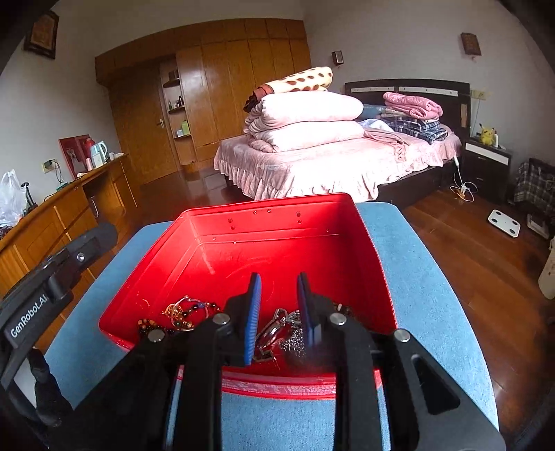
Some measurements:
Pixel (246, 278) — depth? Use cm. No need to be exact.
26 cm.
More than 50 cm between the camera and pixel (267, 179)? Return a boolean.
True
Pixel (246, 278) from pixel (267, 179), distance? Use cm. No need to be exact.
81 cm.
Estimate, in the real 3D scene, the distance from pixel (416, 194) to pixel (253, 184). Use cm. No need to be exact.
112 cm.
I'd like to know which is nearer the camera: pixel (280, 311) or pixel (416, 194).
Pixel (280, 311).
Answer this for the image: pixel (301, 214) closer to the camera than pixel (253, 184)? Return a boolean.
True
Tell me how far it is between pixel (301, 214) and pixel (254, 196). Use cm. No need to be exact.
95 cm.
